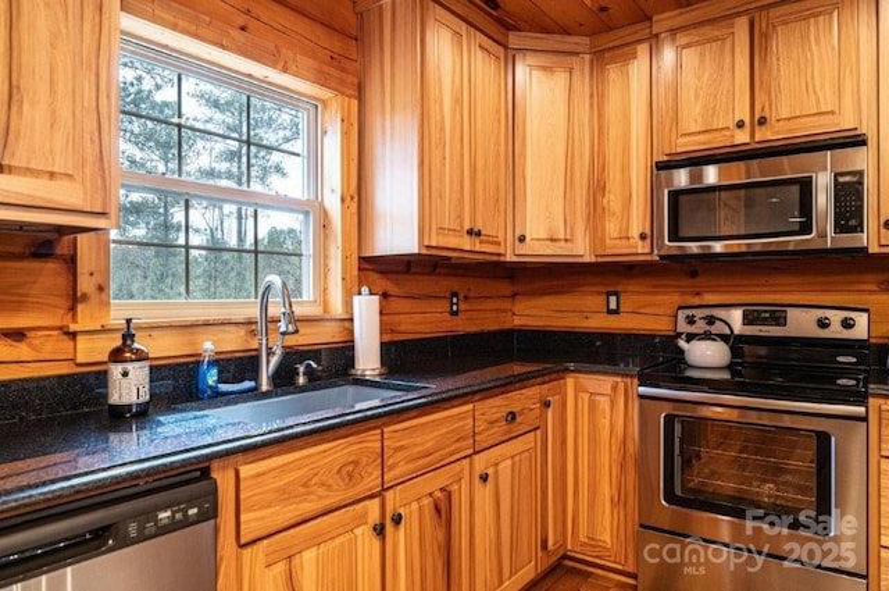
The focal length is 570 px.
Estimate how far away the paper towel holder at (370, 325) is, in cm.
217.6
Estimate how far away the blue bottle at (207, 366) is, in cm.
173.4
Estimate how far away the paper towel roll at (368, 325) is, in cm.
217.6
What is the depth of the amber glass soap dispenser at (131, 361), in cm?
142.2
